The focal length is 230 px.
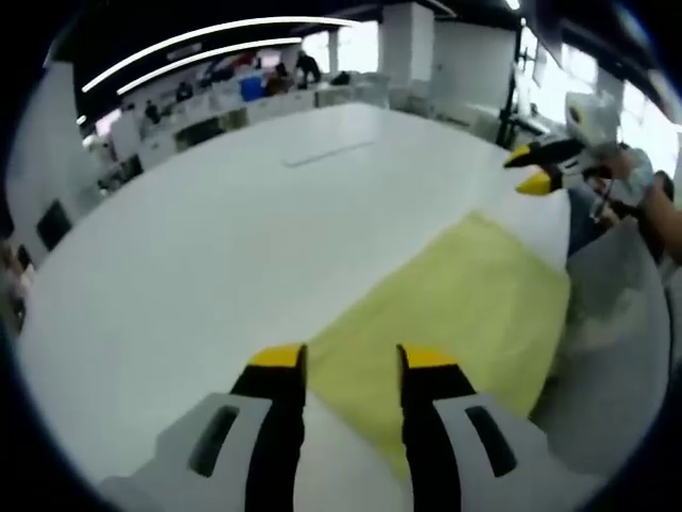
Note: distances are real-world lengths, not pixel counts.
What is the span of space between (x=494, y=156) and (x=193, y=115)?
2.327 metres

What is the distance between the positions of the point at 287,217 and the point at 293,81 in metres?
2.473

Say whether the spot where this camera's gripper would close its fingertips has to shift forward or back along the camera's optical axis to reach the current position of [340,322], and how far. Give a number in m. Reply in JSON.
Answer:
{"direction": "forward", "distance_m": 0.097}

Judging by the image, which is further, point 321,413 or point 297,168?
point 297,168

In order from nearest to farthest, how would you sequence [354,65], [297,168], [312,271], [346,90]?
[312,271]
[297,168]
[346,90]
[354,65]

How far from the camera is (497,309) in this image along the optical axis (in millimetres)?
214

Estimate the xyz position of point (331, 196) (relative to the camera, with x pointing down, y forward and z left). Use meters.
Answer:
(-0.094, 0.387, 0.031)

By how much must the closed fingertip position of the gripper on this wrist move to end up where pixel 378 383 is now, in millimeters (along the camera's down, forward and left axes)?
(63, 45, -27)

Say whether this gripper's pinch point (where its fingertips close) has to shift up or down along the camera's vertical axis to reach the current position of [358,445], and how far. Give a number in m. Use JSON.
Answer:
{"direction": "down", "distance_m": 0.110}

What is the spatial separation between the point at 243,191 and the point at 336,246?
25.6cm

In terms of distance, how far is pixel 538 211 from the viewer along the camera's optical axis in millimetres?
374

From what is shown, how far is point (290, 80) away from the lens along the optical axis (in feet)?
6.170

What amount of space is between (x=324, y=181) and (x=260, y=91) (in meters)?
2.238

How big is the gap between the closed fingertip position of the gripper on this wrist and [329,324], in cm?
10.1

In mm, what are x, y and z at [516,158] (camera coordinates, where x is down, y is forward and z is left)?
(-128, 231, -230)

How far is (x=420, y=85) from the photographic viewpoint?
277.0 cm

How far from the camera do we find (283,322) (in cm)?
22.1

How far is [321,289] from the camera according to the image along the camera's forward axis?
25.2cm

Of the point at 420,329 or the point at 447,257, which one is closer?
the point at 420,329

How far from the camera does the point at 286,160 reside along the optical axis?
51.2 cm

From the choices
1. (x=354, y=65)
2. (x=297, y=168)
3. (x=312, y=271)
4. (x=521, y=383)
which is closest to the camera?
(x=521, y=383)

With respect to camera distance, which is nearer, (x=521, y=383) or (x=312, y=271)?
(x=521, y=383)

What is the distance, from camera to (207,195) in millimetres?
414

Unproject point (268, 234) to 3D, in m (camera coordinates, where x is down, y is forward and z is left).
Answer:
(-0.025, 0.320, 0.121)

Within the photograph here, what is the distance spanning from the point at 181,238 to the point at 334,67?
545.1 cm

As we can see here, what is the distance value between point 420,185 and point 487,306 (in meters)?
0.279

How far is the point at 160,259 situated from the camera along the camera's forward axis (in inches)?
11.07
